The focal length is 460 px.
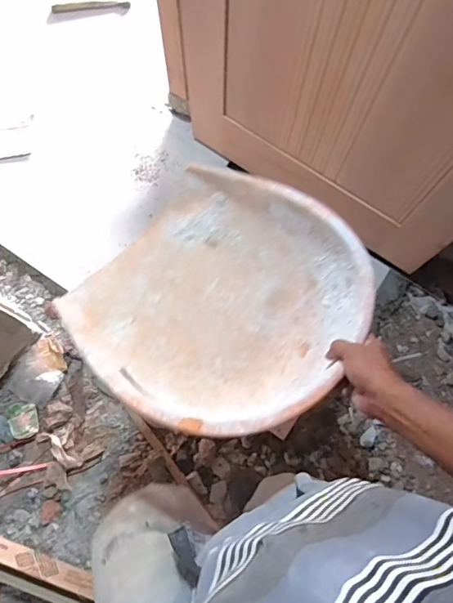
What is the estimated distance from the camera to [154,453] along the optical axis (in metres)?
1.27

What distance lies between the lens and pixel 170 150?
1.42m

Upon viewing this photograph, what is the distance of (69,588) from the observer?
111.2 centimetres

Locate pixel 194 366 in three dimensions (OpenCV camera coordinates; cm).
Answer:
(-5.4, 10.8, 77.1)

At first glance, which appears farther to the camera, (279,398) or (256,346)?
(256,346)

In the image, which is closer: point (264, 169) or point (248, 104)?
point (248, 104)

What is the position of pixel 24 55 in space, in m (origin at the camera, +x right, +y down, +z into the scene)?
(-0.693, -0.841, 1.590)

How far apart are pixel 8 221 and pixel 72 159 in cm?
26.9

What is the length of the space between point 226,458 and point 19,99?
1271 mm

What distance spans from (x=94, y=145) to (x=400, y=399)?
4.111ft

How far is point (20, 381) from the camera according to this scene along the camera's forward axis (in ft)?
4.18

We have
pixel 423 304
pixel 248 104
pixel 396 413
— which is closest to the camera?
pixel 396 413

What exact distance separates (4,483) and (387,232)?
122.3 cm

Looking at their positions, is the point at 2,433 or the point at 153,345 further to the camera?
the point at 2,433

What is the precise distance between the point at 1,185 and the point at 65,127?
26.5cm

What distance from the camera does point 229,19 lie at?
3.091 feet

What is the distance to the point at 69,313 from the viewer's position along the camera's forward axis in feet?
2.41

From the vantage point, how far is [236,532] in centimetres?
54.7

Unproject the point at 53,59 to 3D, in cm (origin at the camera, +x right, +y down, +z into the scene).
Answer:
(-58.8, -82.4, 157.7)

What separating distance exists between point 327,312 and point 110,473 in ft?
2.75

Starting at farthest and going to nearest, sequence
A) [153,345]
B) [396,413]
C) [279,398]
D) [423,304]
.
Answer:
[423,304]
[153,345]
[279,398]
[396,413]

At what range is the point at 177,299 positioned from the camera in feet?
2.65

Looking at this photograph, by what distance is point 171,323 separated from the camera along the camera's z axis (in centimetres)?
78.3
